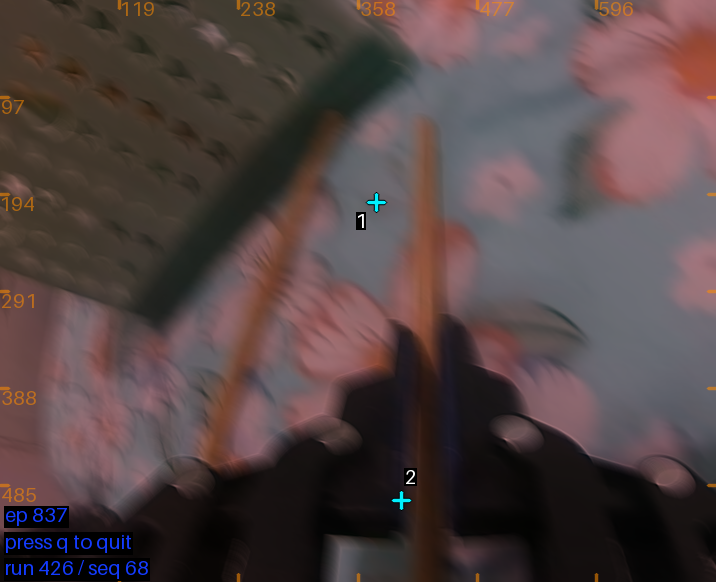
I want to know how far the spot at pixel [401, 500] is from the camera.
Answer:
Roughly 7.3 cm.
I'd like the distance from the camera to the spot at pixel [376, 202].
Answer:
15.0 cm or so.
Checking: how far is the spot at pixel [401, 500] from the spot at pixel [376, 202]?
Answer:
I'd say 9.9 cm.
